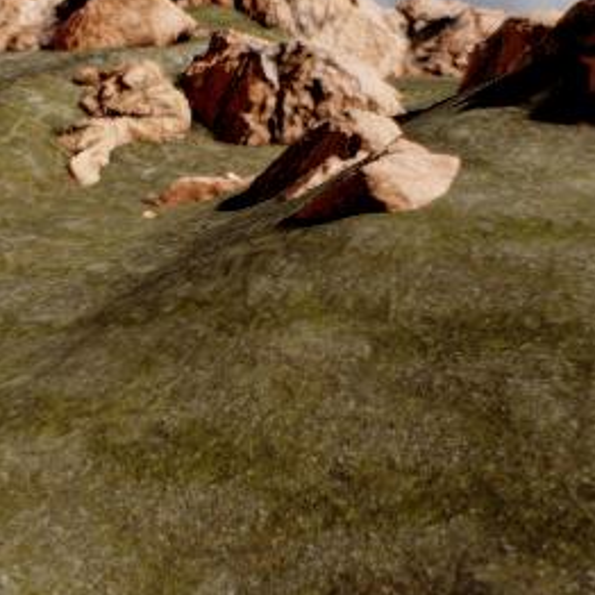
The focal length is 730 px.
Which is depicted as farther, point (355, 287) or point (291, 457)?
point (355, 287)

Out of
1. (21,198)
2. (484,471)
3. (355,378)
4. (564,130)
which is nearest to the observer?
(484,471)

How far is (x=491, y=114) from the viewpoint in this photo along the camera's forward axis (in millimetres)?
20744

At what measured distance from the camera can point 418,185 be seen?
52.4 feet

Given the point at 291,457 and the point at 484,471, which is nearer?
the point at 484,471

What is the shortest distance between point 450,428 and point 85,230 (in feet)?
56.7

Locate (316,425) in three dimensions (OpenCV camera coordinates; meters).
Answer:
(0.25, 1.83, 10.74)

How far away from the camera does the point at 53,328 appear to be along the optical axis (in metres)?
16.0

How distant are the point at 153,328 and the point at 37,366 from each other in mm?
2319

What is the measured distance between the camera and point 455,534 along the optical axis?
8523 millimetres

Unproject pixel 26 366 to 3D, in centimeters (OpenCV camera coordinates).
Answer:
(-529, 131, 1385)

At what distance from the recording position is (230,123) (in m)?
37.3

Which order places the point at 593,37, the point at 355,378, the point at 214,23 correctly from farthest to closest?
the point at 214,23, the point at 593,37, the point at 355,378

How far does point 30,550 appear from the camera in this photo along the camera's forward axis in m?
9.41

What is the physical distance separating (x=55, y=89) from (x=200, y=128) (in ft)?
25.3

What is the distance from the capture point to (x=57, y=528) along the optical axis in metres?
9.76

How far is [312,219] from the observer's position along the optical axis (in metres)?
16.2

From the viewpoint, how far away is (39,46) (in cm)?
4833

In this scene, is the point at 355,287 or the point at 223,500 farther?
the point at 355,287

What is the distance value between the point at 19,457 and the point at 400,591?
20.5 feet

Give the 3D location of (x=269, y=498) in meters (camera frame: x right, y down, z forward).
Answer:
(-0.40, 2.60, 9.71)

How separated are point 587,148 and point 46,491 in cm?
1431

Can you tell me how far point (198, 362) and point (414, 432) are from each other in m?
4.03
